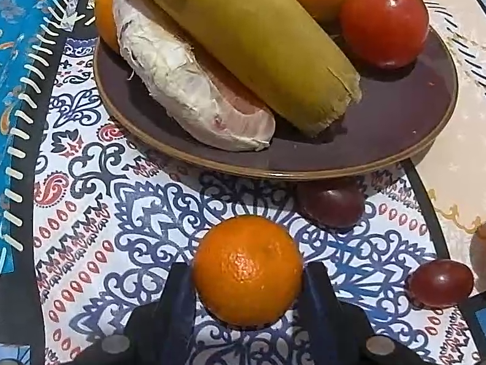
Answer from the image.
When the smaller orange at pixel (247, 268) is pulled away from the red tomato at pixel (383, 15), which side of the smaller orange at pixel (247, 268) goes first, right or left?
left
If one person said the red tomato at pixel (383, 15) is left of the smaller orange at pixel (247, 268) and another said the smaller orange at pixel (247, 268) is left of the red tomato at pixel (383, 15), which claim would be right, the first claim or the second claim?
the second claim
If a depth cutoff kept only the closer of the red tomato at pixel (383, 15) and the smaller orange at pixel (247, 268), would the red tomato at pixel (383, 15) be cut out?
yes
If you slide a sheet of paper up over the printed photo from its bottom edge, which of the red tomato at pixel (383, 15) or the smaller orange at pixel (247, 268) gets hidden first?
the smaller orange
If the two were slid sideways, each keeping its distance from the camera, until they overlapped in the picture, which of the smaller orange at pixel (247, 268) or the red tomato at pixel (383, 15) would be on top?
the smaller orange
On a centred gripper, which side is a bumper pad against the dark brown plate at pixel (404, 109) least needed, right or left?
left
